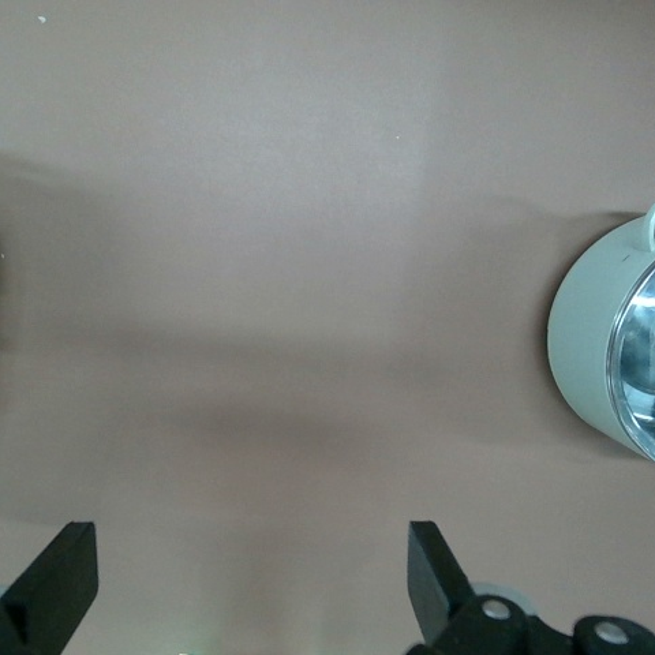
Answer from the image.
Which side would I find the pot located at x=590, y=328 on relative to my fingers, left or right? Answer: right
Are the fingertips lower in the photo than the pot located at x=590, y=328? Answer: yes
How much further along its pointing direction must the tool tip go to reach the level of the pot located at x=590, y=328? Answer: ~32.1 cm
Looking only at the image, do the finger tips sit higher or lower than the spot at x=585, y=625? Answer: higher
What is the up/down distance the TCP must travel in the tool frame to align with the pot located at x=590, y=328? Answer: up by 3.9 cm
